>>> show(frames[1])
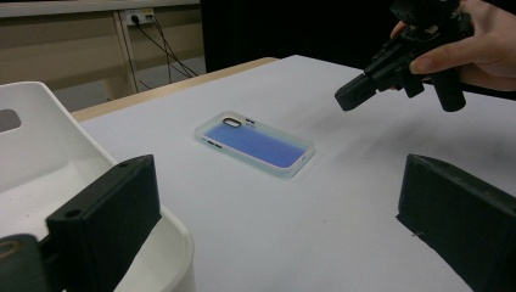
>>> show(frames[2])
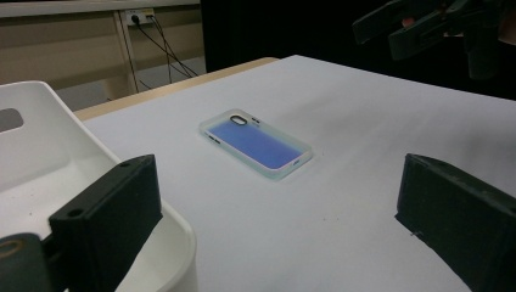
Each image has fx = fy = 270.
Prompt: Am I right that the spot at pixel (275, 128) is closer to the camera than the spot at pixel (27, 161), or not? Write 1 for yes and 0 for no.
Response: 0

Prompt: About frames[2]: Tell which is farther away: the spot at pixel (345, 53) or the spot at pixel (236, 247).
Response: The spot at pixel (345, 53), I'd say.

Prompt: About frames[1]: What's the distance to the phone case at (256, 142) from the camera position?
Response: 34.6 cm.

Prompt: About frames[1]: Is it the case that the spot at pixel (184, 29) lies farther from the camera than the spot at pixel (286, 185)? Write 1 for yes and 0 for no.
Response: 1

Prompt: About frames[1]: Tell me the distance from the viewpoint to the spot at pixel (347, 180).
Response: About 28.7 cm from the camera.

